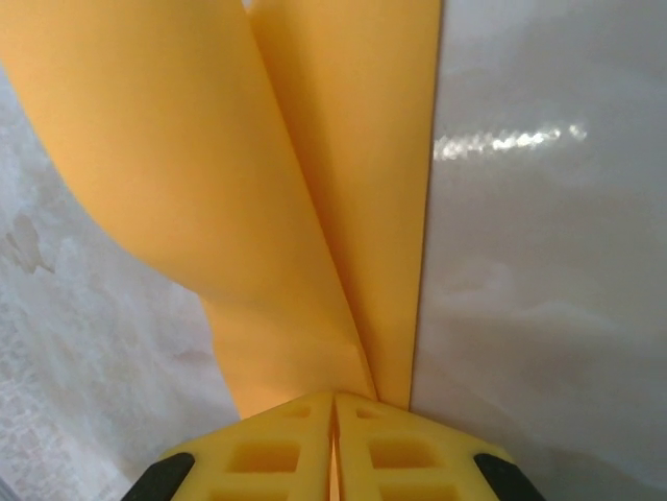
Report the depth value at the spot at (178, 55). Report lengths in cm. Round it. Return JSON.
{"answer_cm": 6}
Estimate how far from the lens the spot at (547, 350) is. Report lengths in cm. Round it. Return JSON.
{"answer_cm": 6}
Depth to the spot at (72, 436), please. Report lengths in cm. Round it. Return JSON.
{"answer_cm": 23}
Is the camera more than 5 centimetres away from the spot at (312, 285)? Return JSON.
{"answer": true}
